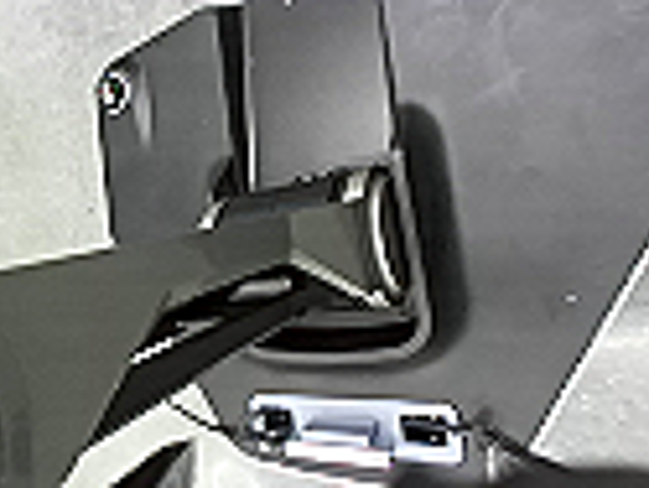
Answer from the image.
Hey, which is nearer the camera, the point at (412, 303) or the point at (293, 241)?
the point at (293, 241)
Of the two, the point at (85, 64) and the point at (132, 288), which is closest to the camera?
The point at (132, 288) is in front.
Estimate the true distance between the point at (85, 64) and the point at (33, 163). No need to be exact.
It comes to 309 millimetres.
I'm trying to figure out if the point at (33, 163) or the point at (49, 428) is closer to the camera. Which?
The closer one is the point at (49, 428).
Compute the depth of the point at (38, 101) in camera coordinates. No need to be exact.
Estimated at 1073 millimetres.
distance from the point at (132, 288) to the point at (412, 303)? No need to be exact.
I'd say 282 millimetres.
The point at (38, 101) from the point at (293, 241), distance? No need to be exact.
The distance is about 1081 millimetres.
